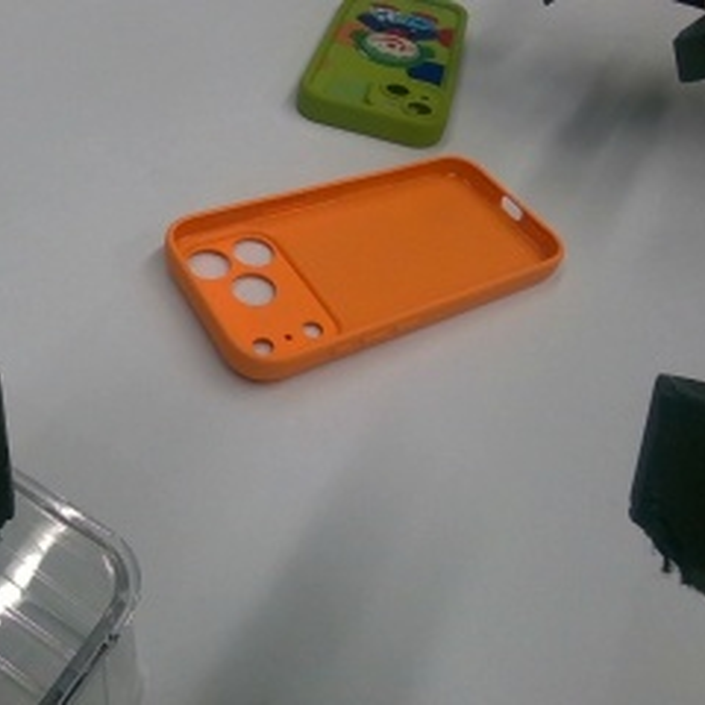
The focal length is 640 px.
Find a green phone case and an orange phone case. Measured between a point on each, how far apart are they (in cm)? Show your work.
Green phone case: at (386, 60), depth ≈ 34.0 cm
Orange phone case: at (362, 259), depth ≈ 25.2 cm
Gap across the image ≈ 12.3 cm
Depth gap = 34.0 - 25.2 = 8.8 cm
Total distance = √(gap across the image² + depth gap²) = √(12.3² + 8.8²) = 15.1 cm
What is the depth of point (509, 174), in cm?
30.3
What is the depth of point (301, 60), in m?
0.35
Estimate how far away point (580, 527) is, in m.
0.19
